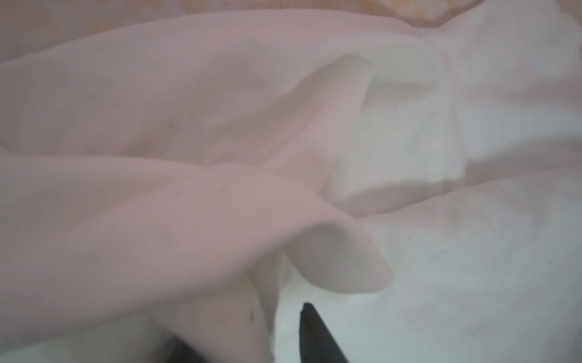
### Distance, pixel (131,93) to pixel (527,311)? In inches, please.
9.1 inches

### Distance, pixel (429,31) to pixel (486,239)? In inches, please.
4.1 inches

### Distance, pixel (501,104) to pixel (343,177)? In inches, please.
3.9 inches

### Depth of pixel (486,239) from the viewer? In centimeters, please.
15.0 centimeters

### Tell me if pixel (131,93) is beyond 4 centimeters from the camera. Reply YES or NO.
YES

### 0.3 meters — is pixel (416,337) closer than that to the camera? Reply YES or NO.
YES

